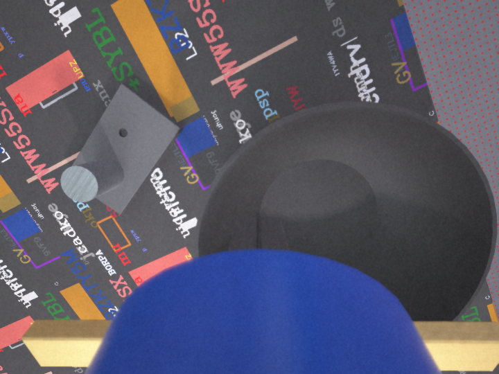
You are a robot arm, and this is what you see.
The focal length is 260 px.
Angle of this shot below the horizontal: 75 degrees
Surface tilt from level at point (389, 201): 39 degrees
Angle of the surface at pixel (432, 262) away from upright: 29 degrees
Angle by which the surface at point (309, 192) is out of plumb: 90 degrees
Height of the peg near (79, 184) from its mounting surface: 3 centimetres
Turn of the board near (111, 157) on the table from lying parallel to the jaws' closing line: 51 degrees
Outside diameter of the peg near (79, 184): 2 centimetres
